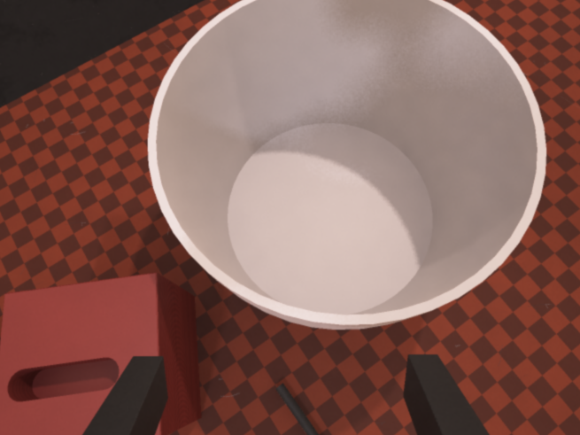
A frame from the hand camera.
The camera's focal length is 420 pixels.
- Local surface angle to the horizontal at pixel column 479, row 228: 85°
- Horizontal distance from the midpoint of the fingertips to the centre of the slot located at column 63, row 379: 4.0 in
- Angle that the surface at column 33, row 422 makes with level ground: 0°
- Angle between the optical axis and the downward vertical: 20°
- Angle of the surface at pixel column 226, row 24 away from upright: 1°
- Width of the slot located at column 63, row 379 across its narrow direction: 0.5 in
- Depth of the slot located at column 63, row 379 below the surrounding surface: 0.7 in
